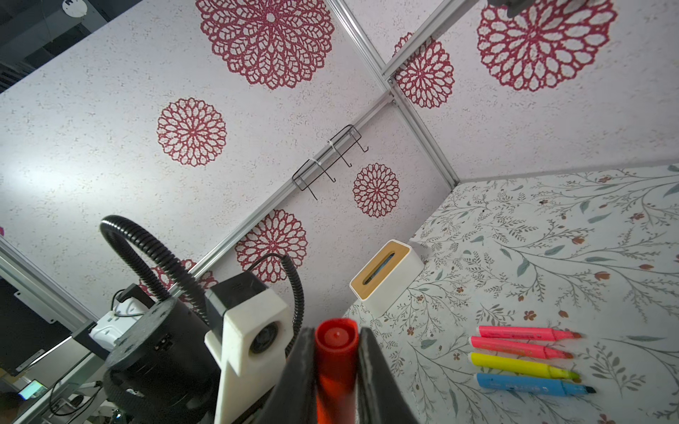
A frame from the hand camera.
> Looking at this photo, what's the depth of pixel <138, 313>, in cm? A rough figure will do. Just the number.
37
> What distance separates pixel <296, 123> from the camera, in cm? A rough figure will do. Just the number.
72
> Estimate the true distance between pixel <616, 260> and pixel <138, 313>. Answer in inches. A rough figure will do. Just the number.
28
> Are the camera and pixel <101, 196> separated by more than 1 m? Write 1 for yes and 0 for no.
0
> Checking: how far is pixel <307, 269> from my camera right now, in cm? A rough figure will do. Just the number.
74
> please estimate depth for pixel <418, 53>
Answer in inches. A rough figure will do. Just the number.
25
